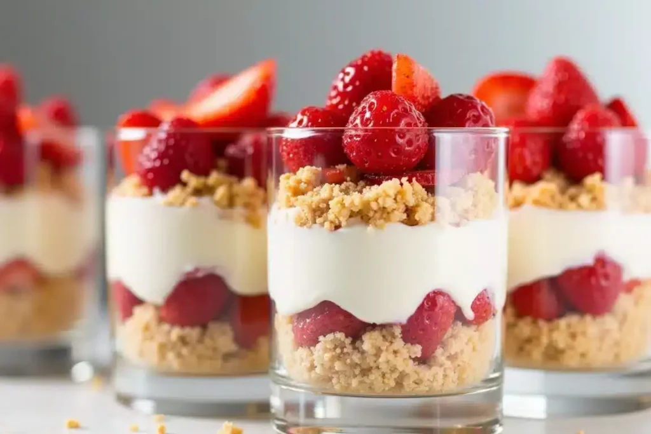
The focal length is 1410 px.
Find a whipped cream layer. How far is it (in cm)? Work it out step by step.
Position in the image: (384, 265)
Endpoints: (269, 267), (505, 263)
Size in the image = √((505 - 269)² + (267 - 263)²) = 236 px
True size ≈ 7.3 cm
Depth = focal length · true size / size in the image = 1410 · 7.3 / 236 = 43.6 cm
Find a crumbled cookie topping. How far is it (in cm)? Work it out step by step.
Position in the image: (383, 201)
Endpoints: (278, 199), (498, 204)
Size in the image = √((498 - 278)² + (204 - 199)²) = 220 px
True size ≈ 6.8 cm
Depth = focal length · true size / size in the image = 1410 · 6.8 / 220 = 43.6 cm
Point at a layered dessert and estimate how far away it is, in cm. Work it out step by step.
Position in the image: (387, 238)
Endpoints: (387, 53), (387, 391)
Size in the image = 391 - 53 = 338 px
True size ≈ 10.4 cm
Depth = focal length · true size / size in the image = 1410 · 10.4 / 338 = 43.4 cm
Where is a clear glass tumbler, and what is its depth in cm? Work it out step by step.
Position in the image: (189, 271)
Endpoints: (184, 130), (194, 413)
Size in the image = √((194 - 184)² + (413 - 130)²) = 283 px
True size ≈ 10.0 cm
Depth = focal length · true size / size in the image = 1410 · 10.0 / 283 = 49.8 cm
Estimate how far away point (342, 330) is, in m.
0.432
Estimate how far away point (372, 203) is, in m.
0.425
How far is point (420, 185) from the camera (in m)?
0.428
